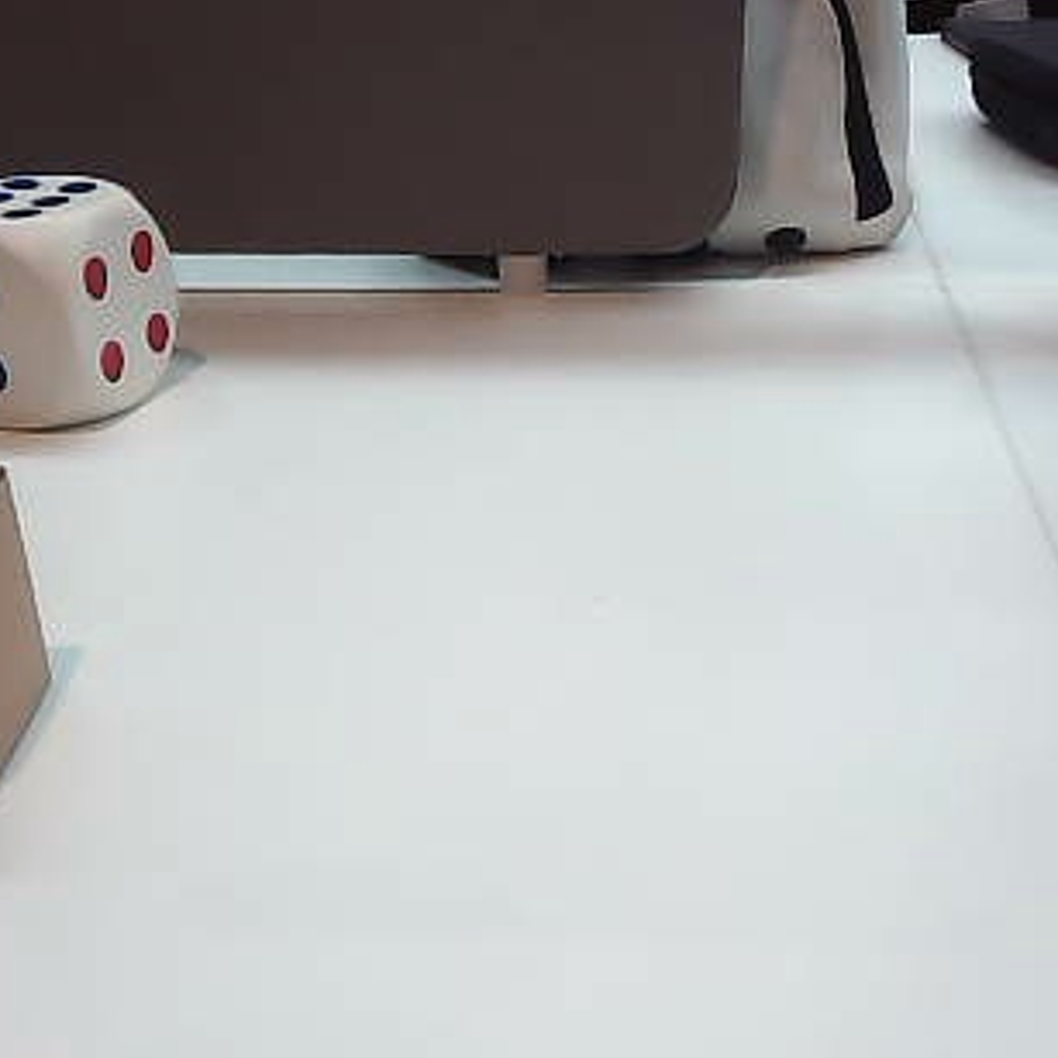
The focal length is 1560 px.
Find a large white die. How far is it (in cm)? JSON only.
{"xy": [39, 298], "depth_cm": 58.7}
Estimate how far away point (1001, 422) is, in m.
0.601
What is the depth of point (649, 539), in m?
0.519
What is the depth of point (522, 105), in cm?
70.4
